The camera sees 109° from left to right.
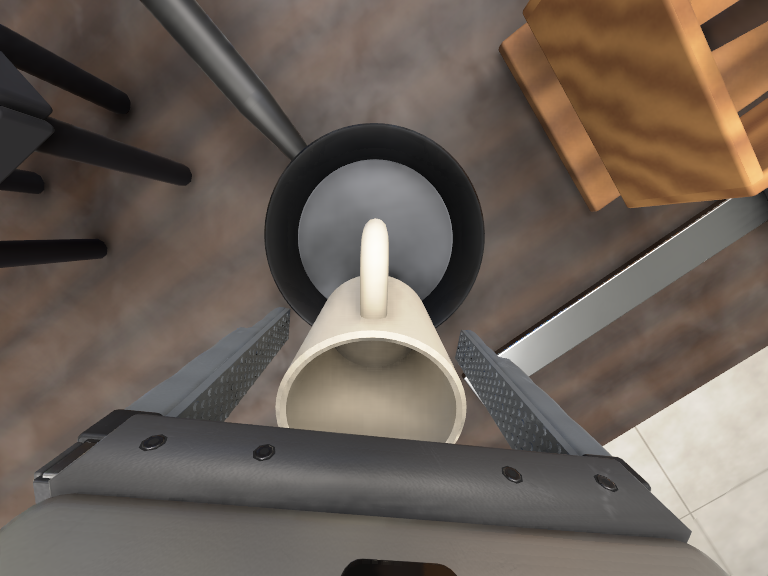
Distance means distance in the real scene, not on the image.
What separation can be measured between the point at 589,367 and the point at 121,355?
0.407 m

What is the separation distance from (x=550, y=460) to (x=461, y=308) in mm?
164

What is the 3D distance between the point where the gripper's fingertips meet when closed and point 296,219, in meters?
0.104

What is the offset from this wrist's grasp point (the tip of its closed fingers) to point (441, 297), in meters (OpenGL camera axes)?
(0.051, 0.027, -0.006)

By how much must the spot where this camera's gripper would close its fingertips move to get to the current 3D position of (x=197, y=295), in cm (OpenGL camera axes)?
(-14.6, 2.8, -2.0)

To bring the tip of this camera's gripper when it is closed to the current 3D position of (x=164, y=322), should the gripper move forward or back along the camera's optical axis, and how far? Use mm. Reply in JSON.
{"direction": "forward", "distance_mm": 24}

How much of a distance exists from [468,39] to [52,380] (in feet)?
1.411

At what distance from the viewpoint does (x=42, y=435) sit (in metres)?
0.247

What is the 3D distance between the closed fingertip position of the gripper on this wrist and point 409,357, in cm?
3.2

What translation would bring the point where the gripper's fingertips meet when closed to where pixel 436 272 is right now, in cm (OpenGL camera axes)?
(4.9, 4.7, -1.5)

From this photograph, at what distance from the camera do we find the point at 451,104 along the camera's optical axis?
0.661ft

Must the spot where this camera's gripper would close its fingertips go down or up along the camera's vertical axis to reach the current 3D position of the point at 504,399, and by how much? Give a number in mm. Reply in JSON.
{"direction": "down", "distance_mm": 20}

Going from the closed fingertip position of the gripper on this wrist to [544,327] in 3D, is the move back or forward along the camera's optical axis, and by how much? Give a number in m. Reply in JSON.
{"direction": "forward", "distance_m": 0.023}

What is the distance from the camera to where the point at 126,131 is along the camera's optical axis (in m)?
0.200

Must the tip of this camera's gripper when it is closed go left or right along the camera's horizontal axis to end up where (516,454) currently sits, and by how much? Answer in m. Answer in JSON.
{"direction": "right", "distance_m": 0.042}

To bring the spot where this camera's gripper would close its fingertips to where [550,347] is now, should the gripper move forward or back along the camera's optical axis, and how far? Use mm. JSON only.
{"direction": "forward", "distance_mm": 27}

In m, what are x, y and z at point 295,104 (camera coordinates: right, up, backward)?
(-0.064, 0.133, -0.199)

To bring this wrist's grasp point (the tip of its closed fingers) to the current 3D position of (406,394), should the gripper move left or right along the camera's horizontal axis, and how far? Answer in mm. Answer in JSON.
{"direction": "right", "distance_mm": 20}

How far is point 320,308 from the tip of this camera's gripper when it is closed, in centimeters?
4.6

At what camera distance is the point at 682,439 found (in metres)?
1.184
